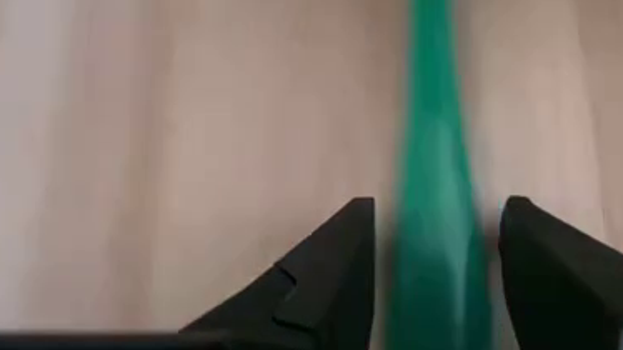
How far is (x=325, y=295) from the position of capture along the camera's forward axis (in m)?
0.068

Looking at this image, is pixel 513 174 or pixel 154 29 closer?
pixel 513 174

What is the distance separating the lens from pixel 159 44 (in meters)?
0.138

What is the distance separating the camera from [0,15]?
14.6 centimetres

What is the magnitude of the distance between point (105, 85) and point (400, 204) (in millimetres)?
76

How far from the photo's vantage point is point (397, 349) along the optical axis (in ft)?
0.357

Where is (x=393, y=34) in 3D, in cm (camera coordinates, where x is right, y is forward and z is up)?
(2.0, 13.0, 3.4)

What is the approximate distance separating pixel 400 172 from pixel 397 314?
1.19 inches

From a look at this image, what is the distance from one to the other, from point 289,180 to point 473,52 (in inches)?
2.11

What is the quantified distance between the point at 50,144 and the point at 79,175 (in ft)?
0.036

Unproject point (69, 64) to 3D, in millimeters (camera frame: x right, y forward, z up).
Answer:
(-58, 139, 27)

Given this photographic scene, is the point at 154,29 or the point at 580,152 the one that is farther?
the point at 154,29

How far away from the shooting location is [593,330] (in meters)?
0.066

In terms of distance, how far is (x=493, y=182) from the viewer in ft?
0.386

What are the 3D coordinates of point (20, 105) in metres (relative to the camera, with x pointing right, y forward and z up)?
(-0.067, 0.138, 0.017)

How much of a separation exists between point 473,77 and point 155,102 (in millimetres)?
75

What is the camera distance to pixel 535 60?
0.124m

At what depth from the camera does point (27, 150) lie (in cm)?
13.4

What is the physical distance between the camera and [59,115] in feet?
0.445

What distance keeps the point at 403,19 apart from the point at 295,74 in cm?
3.0
